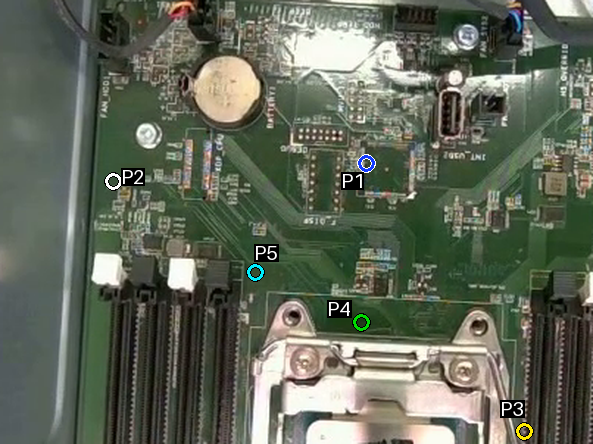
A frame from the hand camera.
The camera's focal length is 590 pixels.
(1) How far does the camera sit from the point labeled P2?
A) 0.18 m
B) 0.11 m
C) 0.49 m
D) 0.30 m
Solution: A
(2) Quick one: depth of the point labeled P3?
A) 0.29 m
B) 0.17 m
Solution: B
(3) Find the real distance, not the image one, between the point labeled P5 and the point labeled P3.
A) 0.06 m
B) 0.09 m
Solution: B
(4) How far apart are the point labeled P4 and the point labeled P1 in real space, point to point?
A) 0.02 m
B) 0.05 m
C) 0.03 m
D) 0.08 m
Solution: B
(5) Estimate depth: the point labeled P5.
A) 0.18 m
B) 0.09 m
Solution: A
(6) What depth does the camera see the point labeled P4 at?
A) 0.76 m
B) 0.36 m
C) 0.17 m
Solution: C
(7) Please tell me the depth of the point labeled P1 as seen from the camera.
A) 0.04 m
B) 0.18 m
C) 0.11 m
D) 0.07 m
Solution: B
